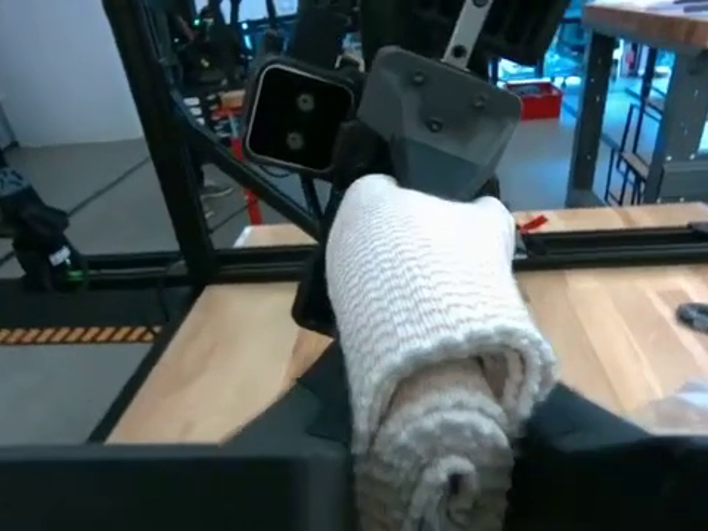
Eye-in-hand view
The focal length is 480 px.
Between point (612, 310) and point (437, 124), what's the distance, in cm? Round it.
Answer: Roughly 47 cm.
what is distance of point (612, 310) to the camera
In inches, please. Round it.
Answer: Roughly 21 in.
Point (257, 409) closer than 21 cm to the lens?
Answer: No.
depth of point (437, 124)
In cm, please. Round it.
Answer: Roughly 17 cm.
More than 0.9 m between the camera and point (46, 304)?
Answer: Yes.
